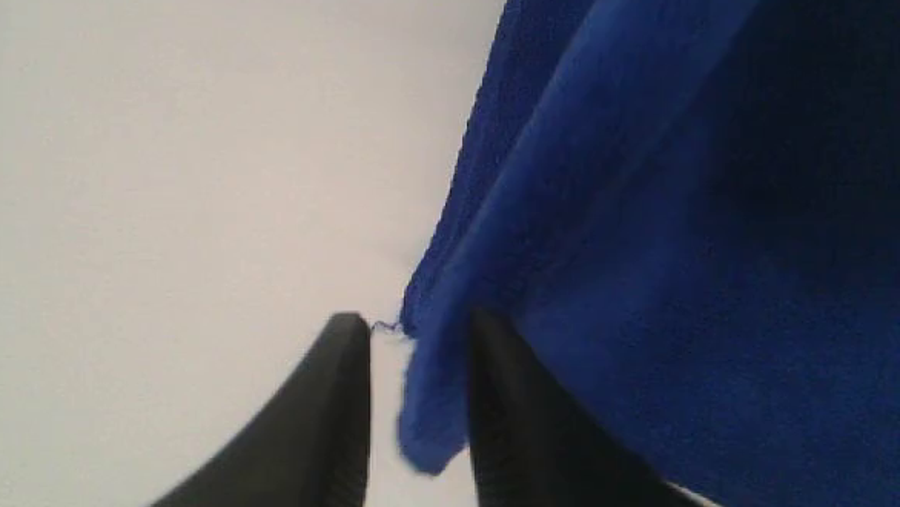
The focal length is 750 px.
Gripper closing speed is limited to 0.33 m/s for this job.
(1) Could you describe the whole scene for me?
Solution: A piece of deep blue fabric lies on a plain, pale surface, with part of it folded over and a loose thread sticking out near one corner. Two dark, blurry gripper fingers reach in from the bottom edge, on either side of a corner of the cloth. The left side of the view is mostly bare surface.
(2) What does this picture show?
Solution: A dark gripper is closing around a corner of blue cloth that lies on a pale surface.
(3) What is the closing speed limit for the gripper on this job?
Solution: The gripper's closing speed is limited to 0.33 m/s.
(4) What's the forward offset of the towel at column 684, row 215 from the fingertips along the tool axis?
Solution: About 0.066 meters
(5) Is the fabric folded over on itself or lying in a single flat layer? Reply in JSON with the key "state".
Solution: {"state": "folded over"}
